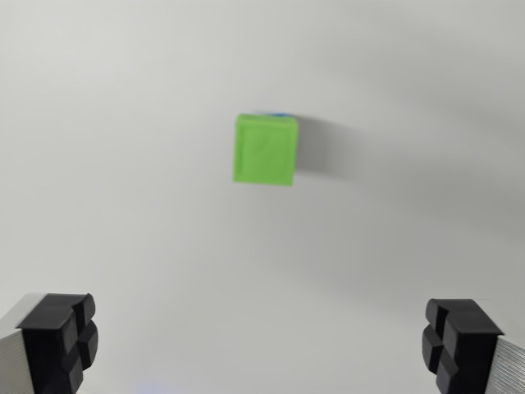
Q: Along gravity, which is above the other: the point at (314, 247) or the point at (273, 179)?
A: The point at (273, 179)
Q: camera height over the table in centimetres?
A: 45.6 cm
